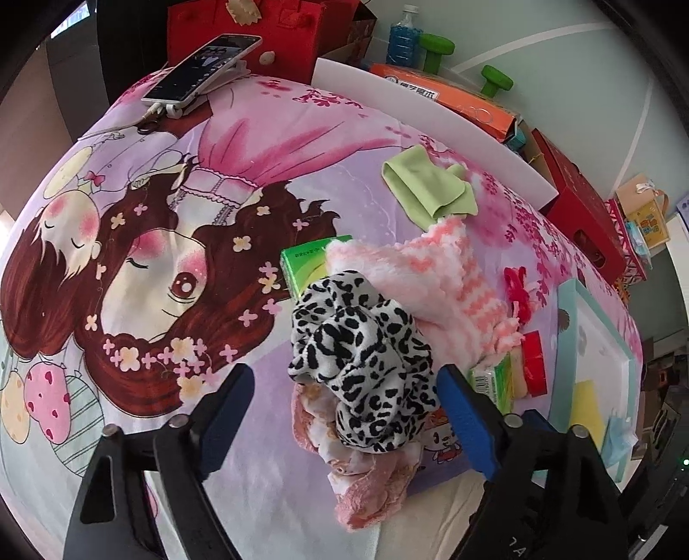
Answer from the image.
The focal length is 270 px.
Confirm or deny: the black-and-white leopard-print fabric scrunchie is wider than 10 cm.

No.

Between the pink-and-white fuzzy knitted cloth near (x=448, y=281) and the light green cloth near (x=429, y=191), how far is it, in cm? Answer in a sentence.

The segment joining the light green cloth near (x=429, y=191) and the pink-and-white fuzzy knitted cloth near (x=448, y=281) has a length of 7.8 cm.

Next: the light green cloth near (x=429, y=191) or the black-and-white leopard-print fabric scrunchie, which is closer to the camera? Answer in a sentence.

The light green cloth near (x=429, y=191) and the black-and-white leopard-print fabric scrunchie differ in depth, and the closer of them is the black-and-white leopard-print fabric scrunchie.

